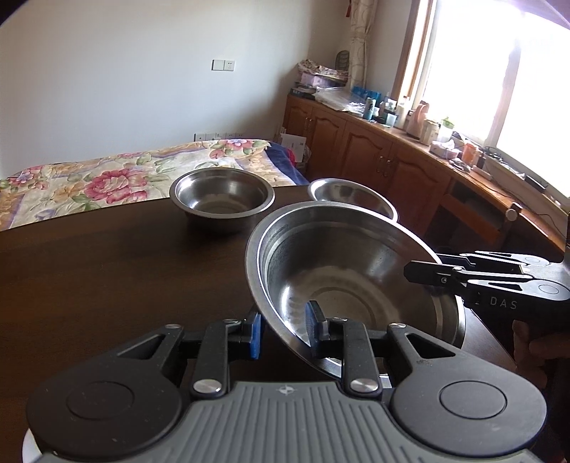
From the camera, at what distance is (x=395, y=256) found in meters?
0.220

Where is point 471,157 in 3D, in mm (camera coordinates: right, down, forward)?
(938, -469, 1076)

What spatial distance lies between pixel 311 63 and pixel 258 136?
775mm

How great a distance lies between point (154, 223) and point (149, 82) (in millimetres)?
1767

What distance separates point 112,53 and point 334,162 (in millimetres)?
1760

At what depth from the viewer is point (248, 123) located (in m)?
1.991

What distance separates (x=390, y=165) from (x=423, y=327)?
1.311 meters

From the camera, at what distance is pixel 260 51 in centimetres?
161.6

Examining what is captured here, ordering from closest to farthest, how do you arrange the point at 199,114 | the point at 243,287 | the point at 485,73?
1. the point at 243,287
2. the point at 485,73
3. the point at 199,114

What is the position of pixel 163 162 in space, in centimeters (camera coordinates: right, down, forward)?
(-55.9, -38.0, 104.4)

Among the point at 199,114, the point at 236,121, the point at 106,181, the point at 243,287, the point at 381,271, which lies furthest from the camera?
the point at 236,121

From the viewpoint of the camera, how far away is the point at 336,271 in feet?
0.736

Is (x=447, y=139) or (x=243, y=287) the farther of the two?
(x=447, y=139)

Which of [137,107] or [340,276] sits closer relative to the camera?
[340,276]

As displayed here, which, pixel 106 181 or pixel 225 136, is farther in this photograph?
pixel 225 136

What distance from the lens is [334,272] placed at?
224mm

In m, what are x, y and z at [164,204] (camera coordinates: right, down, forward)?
(-0.176, -0.061, 0.342)

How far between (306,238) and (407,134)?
1.496m

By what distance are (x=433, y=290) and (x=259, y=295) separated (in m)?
0.141

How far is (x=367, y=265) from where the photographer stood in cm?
22.5

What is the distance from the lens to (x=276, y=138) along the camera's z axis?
202.6 centimetres

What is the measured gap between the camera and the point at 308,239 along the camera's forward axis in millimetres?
215

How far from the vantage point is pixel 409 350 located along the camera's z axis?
2.91 inches
